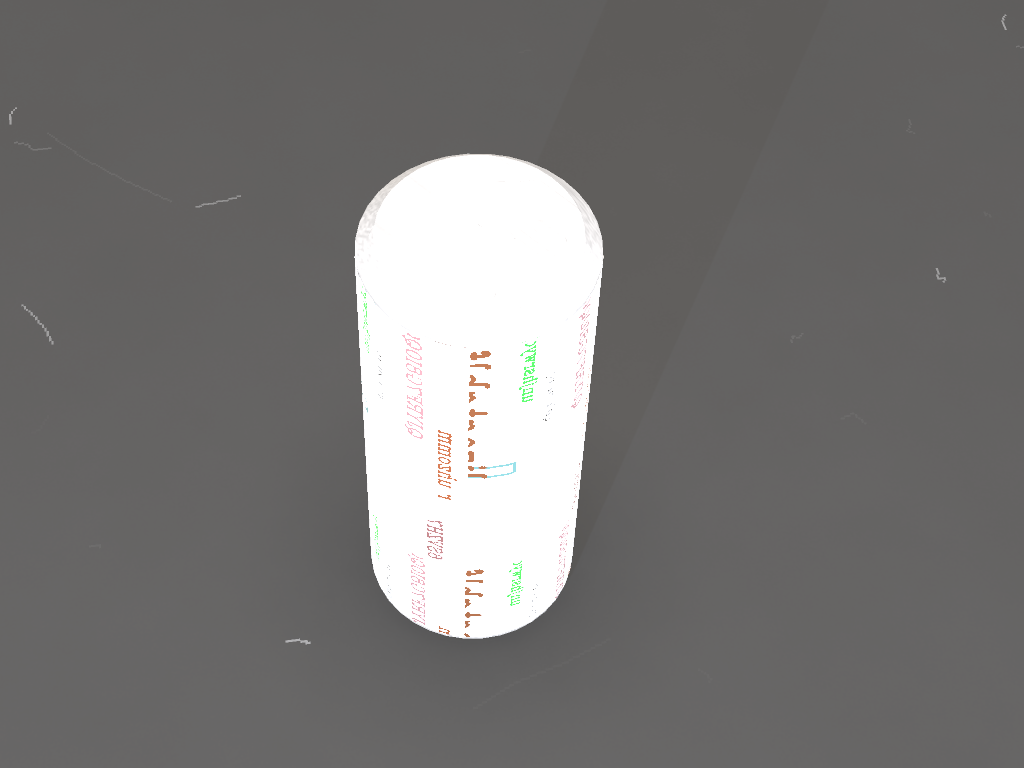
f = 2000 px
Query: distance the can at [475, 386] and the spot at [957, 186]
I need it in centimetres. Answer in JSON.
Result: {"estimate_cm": 24.7}
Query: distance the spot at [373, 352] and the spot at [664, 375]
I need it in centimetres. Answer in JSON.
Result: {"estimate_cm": 15.4}
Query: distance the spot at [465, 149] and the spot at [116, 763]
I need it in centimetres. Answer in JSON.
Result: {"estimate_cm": 22.3}
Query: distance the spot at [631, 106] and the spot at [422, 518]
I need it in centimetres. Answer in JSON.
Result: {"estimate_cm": 20.7}
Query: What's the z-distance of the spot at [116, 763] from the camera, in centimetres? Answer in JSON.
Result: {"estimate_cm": 49.5}
